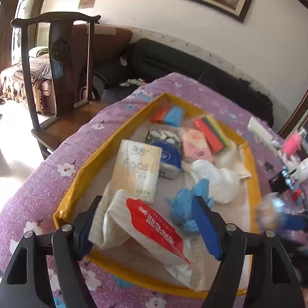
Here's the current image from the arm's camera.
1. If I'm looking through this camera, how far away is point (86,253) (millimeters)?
61
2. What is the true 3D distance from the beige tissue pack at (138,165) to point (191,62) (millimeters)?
1548
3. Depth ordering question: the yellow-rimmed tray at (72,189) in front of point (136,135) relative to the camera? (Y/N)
Y.
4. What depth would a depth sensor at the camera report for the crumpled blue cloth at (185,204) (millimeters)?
128
